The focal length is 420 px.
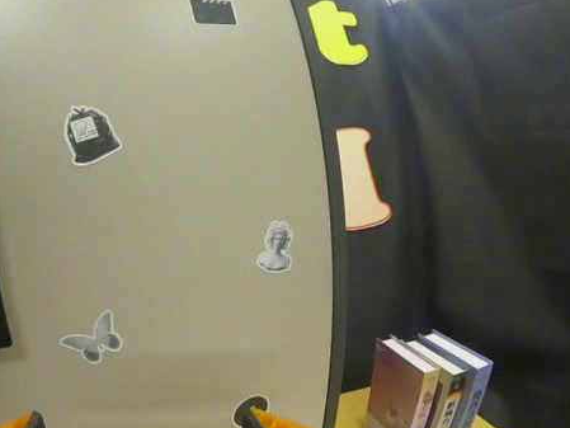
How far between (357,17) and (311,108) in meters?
1.043

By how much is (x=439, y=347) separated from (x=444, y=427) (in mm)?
146

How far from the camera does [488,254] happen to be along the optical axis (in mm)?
1015

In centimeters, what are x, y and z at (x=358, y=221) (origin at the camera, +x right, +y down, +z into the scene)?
(19.7, 2.0, 109.0)

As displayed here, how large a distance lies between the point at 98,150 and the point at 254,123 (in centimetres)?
13.0

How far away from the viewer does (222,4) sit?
12.77 inches

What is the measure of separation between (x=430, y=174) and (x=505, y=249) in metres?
0.325

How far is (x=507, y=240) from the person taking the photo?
973 millimetres

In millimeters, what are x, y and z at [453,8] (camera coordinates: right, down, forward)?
(562, -680, 1019)

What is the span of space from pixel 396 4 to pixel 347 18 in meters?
0.215

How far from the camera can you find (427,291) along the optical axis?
3.762 ft

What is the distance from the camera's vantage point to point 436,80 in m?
1.124

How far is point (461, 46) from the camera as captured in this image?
1.033 meters

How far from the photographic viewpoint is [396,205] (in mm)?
1133

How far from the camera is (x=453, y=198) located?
1102 mm

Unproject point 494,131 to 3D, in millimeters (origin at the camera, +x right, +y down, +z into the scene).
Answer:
(578, -250, 992)

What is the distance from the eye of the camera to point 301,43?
14.38 inches

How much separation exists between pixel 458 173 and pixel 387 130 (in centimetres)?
24.2
